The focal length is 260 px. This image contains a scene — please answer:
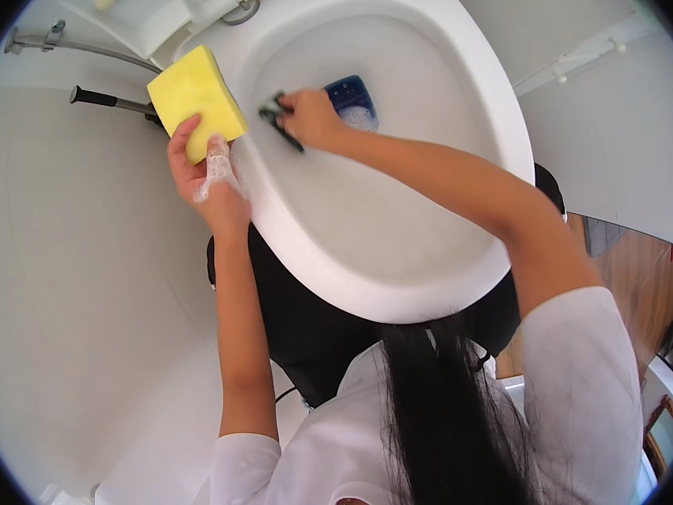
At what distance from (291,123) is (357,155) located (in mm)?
100

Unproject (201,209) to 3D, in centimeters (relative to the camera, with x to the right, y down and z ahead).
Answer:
(-13.3, -4.2, 22.7)

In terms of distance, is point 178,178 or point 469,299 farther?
point 469,299

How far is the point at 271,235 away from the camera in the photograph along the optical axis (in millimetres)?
288

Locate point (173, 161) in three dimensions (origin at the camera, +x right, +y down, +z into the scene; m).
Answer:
(-0.155, -0.086, 0.198)

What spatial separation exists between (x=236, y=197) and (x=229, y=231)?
0.04 metres

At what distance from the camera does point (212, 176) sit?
0.678ft

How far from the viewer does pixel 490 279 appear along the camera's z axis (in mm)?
270

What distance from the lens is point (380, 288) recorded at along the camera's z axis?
0.944 ft

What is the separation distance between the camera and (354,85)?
0.40 meters

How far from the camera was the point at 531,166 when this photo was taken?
0.22 meters

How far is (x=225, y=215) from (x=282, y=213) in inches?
2.66

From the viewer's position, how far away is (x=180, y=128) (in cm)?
18.3

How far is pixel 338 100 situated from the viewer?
414 millimetres

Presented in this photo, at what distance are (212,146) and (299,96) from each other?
0.13 metres

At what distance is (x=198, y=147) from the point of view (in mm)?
215

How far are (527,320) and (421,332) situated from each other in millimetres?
162

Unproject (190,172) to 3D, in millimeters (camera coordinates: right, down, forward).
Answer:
(-142, -77, 213)

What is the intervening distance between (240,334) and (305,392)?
8.71 inches
